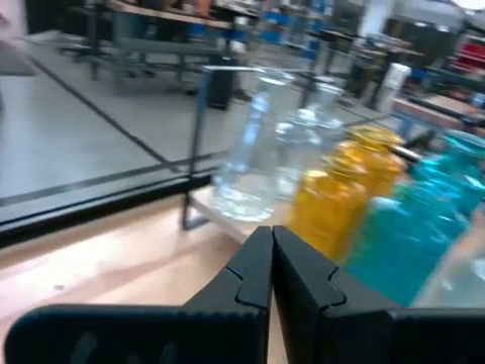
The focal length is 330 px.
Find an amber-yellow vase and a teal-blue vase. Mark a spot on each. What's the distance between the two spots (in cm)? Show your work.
Amber-yellow vase: pixel (330, 200), depth ≈ 26.7 cm
Teal-blue vase: pixel (414, 221), depth ≈ 22.7 cm
Gap across the image ≈ 5.0 cm
Depth gap = 26.7 - 22.7 = 4.0 cm
Distance = √(gap across the image² + depth gap²) = √(5.0² + 4.0²) = 6.4 cm
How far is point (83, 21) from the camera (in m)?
4.063
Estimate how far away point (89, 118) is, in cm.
263.2
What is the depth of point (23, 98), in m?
2.683
